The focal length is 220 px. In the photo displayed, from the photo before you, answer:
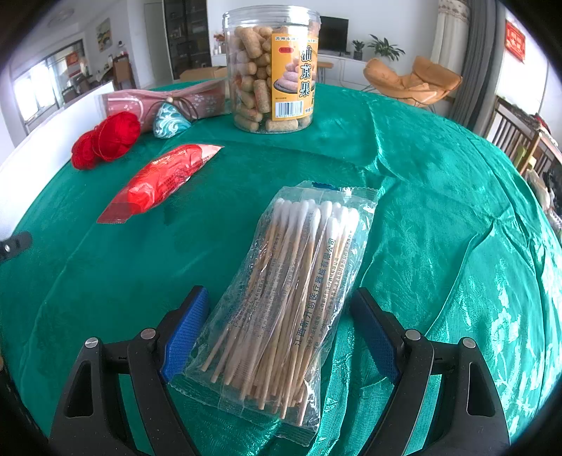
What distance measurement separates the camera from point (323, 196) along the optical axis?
0.136 meters

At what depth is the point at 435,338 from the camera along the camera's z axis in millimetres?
96

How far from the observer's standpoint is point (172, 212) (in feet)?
0.526

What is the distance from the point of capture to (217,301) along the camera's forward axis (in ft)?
0.383

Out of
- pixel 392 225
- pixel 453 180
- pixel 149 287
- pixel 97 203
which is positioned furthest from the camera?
pixel 453 180

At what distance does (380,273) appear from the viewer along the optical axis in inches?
4.99

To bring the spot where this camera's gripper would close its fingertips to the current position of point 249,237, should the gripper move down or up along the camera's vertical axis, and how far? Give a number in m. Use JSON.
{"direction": "up", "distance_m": 0.033}

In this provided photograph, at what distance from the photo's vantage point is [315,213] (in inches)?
4.83

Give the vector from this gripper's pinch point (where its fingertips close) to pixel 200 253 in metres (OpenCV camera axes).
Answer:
(-0.053, -0.023, 0.008)

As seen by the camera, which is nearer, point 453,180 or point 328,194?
point 328,194

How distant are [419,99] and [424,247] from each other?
67.11 inches

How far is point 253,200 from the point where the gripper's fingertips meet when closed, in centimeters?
7.4

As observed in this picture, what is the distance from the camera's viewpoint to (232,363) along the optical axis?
88 millimetres

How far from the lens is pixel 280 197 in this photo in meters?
0.141

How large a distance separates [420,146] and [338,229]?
9.42 inches

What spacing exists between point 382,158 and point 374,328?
0.628 ft

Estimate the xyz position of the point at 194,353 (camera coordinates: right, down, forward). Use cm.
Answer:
(-4.5, 6.4, 9.6)

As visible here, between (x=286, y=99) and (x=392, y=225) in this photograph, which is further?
(x=286, y=99)

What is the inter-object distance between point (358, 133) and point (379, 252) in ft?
0.591

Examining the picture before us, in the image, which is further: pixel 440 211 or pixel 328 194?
pixel 440 211

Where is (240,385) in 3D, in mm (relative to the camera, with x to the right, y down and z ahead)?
(-17, 71, 81)

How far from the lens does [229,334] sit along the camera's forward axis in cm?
9.7

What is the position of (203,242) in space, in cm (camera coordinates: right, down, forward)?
(-5.1, 0.6, 14.3)

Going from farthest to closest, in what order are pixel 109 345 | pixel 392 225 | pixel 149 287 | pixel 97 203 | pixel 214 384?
pixel 97 203, pixel 392 225, pixel 149 287, pixel 214 384, pixel 109 345

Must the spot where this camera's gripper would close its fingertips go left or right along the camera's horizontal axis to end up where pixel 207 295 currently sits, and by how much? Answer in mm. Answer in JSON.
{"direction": "left", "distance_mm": 40}

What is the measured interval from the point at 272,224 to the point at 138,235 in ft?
0.357

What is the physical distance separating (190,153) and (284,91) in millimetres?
117
